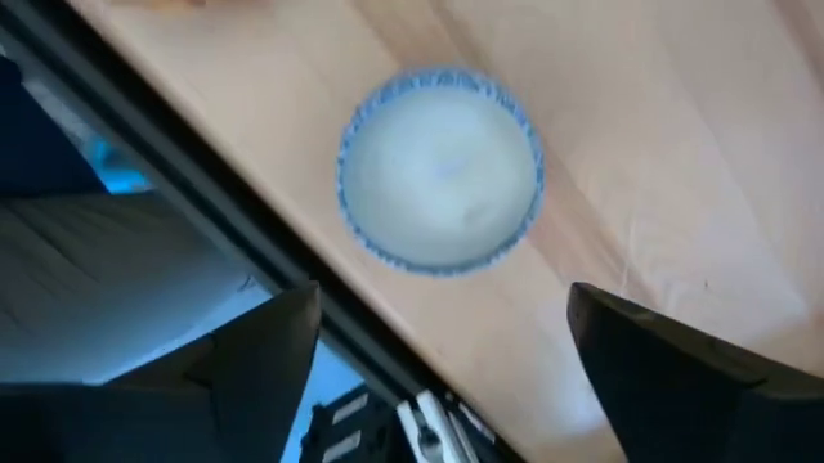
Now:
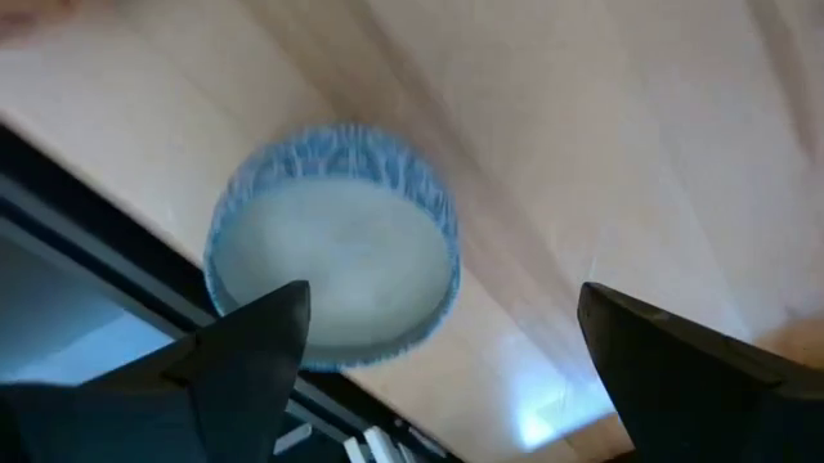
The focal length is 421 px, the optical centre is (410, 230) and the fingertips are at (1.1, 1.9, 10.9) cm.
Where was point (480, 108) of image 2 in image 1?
[526, 65]
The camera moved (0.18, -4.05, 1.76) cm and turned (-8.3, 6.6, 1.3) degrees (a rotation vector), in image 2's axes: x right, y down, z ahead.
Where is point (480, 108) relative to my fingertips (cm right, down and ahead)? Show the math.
Same point in image 1: (526, 65)
Lens distortion: small
With the camera's turn undone = (526, 65) rotated by (8.3, -6.6, -1.3) degrees = (477, -7)
Parallax in y = -7 - 108 = -115 px
Pixels from centre = -7 - 230 = -237 px
Depth = (focal length * move down - pixels from centre * move ahead) / parallax = (421 * (-4.05) - (-237) * 1.76) / (-115) = (-1705.05 - (-417.12)) / (-115) = -1287.93 / (-115) = 11.2 cm
Right of the camera = (x - centre x) * depth / focal length = (480 - 410) * 11.2 / 421 = 1.9 cm
Down from the camera = (y - centre y) * depth / focal length = (108 - 230) * 11.2 / 421 = -3.2 cm
Offset = (right, down, depth) - fingertips = (1.9, -3.2, 11.2) - (1.1, 1.9, 10.9) = (0.8, -5.1, 0.3) cm
Between the fingers? no
